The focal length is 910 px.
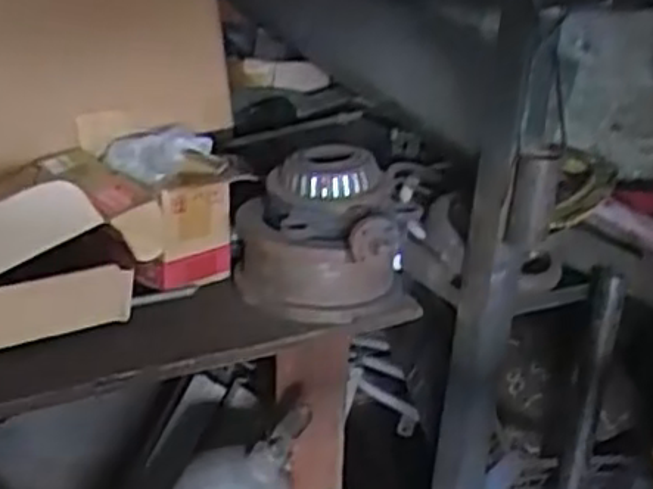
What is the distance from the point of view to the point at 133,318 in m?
1.115

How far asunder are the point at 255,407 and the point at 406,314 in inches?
11.65

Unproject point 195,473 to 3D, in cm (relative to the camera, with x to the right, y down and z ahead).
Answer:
(-16.6, 29.0, 115.6)

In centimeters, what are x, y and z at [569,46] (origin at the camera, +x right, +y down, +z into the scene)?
(39.1, -31.9, 146.9)

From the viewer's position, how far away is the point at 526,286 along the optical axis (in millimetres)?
1186

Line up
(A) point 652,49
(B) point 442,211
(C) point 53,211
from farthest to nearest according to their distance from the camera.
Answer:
1. (A) point 652,49
2. (B) point 442,211
3. (C) point 53,211

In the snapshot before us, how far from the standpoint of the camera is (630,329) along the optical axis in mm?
1353

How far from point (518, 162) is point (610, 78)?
527 mm

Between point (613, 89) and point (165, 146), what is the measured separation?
0.732m

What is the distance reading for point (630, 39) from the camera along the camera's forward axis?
141.2cm

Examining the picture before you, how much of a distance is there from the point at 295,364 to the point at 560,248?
389mm

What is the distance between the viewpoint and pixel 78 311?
3.398ft

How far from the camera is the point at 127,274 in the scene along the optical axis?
106.2 centimetres

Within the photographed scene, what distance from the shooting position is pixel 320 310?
1123 mm

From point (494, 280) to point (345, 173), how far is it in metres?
0.229

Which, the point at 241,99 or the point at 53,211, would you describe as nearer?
the point at 53,211

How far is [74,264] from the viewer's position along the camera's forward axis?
1.029 meters

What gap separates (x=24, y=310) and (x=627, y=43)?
98.4cm

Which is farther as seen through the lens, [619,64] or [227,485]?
[619,64]

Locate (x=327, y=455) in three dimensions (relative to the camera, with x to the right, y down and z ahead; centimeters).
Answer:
(0.2, 31.3, 135.2)

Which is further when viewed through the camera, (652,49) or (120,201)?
(652,49)

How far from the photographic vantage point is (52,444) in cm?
160.1

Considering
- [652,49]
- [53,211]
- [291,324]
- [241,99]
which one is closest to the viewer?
[53,211]
